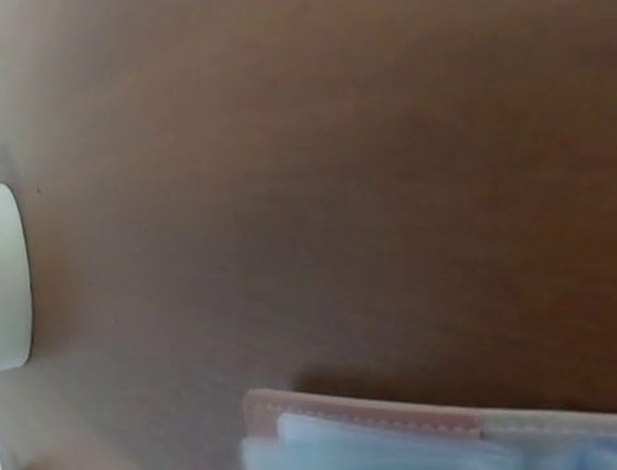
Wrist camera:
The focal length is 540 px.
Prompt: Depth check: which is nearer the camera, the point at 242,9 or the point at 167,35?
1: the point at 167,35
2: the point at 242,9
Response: 2: the point at 242,9

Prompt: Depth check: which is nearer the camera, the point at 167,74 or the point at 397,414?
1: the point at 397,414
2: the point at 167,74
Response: 1: the point at 397,414

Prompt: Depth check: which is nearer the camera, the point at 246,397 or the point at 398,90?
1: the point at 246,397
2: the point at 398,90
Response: 2: the point at 398,90

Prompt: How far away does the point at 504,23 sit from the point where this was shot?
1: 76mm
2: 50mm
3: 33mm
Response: 1: 76mm

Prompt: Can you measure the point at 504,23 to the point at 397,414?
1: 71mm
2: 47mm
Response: 1: 71mm

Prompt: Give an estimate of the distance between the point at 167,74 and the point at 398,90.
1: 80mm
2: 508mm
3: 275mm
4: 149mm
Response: 1: 80mm

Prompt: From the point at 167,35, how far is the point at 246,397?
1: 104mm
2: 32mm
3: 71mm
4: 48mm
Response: 1: 104mm

